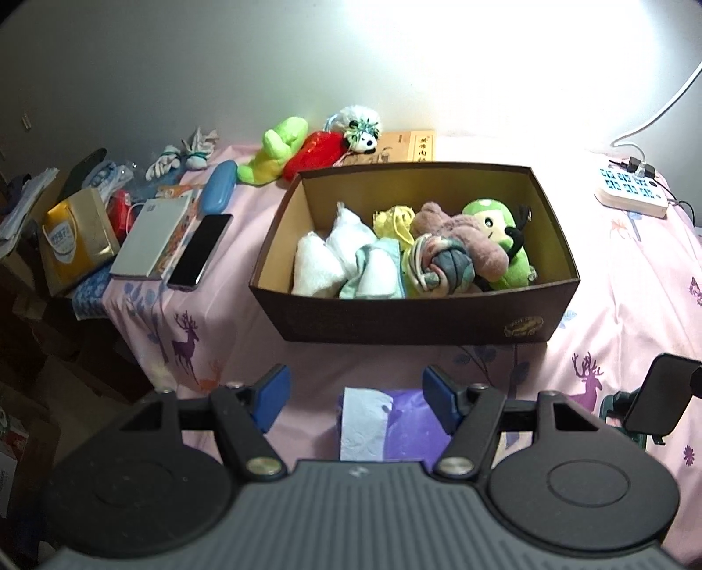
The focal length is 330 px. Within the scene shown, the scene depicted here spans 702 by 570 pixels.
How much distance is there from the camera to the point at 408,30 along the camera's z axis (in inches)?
18.94

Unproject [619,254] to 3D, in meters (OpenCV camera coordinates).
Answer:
(0.398, -0.058, 0.388)

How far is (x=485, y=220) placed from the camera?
0.373 meters

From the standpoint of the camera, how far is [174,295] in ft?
1.644

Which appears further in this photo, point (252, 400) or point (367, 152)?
point (367, 152)

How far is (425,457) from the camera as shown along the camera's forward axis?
23.1 cm

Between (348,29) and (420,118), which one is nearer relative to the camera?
(348,29)

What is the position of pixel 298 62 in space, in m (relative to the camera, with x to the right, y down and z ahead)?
(-0.138, -0.497, 0.571)

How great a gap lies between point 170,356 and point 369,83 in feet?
2.209

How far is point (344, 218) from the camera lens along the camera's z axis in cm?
43.8

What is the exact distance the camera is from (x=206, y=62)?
57.7 cm

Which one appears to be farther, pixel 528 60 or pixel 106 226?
pixel 106 226

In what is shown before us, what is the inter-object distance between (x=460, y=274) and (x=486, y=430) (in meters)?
0.255

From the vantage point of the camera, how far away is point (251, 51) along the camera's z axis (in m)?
0.555

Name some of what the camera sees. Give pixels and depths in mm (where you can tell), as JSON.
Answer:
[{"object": "white fuzzy toy", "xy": [362, 127], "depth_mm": 606}, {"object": "brown box", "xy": [413, 314], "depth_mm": 295}, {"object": "knotted rope ball", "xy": [439, 268]}, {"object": "red plush", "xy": [318, 149], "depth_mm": 596}, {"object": "pink plush", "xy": [465, 237], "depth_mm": 339}, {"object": "purple tissue pack", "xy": [392, 423], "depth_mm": 246}]

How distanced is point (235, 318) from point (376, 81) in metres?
0.545

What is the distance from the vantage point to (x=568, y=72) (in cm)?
45.0

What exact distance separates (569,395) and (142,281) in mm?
723
